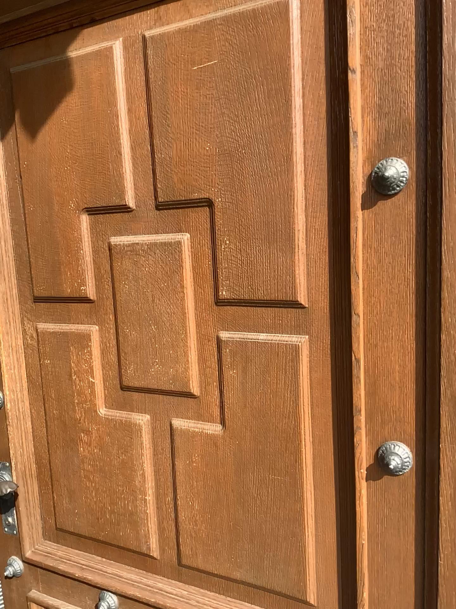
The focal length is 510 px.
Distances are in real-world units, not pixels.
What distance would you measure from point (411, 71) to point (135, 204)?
0.62 metres

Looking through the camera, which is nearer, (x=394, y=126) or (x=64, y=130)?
(x=394, y=126)

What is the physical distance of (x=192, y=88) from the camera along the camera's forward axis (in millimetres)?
1051

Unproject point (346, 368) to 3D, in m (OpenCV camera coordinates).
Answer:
(0.23, 0.14, 0.99)

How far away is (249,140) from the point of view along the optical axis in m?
1.01

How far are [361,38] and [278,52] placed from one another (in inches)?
6.2

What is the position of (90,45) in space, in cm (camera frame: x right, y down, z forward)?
(-31, -58, 117)

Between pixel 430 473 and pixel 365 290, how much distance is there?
0.35m

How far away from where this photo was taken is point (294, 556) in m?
1.09

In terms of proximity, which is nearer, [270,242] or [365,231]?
[365,231]

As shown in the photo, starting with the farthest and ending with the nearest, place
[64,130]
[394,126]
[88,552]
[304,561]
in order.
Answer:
1. [88,552]
2. [64,130]
3. [304,561]
4. [394,126]

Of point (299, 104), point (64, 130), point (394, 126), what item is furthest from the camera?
point (64, 130)

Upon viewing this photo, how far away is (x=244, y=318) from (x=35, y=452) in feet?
2.56

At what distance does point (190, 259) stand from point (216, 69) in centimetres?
39

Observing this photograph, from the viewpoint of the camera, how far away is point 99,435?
1.30 metres

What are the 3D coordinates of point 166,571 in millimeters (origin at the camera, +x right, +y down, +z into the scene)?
(-152, 684, 1273)

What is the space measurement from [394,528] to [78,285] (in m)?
0.89

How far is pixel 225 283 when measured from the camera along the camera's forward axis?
1.09 m

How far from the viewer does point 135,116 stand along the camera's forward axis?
1.12m

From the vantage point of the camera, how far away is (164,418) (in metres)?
1.22

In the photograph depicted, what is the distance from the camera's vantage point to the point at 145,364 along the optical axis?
121 centimetres

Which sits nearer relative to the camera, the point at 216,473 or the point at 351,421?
the point at 351,421

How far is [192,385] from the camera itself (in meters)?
1.16
